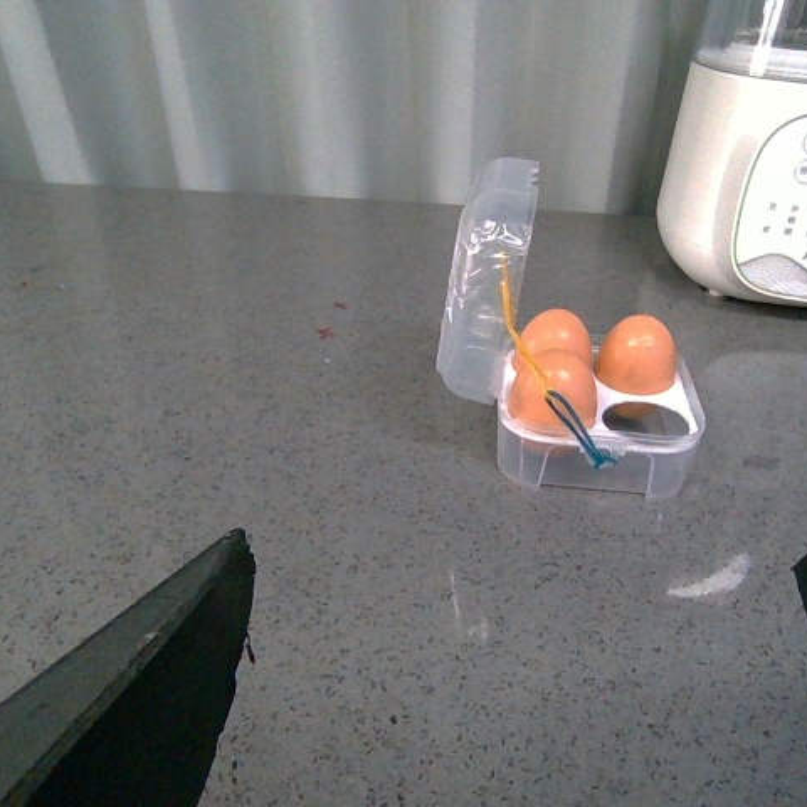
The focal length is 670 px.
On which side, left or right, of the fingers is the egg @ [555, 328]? right
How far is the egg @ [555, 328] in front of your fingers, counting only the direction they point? 24 cm
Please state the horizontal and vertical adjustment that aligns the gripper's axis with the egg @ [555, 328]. 4 cm to the right / 7 cm down
